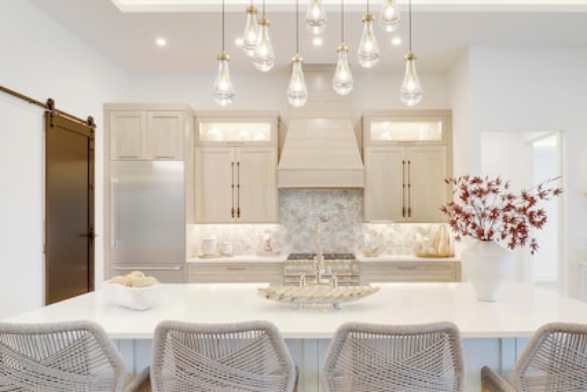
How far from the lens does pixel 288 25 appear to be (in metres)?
4.12

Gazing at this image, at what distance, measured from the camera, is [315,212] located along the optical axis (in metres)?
5.38

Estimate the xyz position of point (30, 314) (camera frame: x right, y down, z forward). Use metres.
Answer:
(-1.19, 0.54, 2.08)

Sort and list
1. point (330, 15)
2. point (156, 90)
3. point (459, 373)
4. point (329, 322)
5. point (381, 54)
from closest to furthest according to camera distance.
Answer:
point (459, 373) → point (329, 322) → point (330, 15) → point (381, 54) → point (156, 90)

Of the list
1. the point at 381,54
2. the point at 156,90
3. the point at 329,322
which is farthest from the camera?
the point at 156,90

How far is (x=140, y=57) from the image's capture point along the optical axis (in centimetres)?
506

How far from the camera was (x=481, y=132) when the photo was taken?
177 inches

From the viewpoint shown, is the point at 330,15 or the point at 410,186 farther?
the point at 410,186

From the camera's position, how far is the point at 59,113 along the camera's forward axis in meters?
4.22

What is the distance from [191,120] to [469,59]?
120 inches

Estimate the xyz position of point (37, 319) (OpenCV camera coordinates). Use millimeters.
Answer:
(-1091, 534, 1956)

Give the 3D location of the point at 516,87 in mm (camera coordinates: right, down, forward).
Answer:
(2258, -1092, 4479)

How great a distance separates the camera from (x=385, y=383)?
4.85 feet

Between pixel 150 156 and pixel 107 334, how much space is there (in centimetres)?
355

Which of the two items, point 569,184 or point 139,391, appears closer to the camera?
point 139,391

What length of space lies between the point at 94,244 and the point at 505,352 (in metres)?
4.08

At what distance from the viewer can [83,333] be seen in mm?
1541

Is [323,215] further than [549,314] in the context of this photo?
Yes

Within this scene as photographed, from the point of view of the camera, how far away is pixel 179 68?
5.37 meters

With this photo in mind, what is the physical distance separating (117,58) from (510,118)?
13.8 ft

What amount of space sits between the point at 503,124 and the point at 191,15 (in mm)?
3131

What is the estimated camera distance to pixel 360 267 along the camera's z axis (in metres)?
4.66

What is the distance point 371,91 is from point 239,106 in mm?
1589
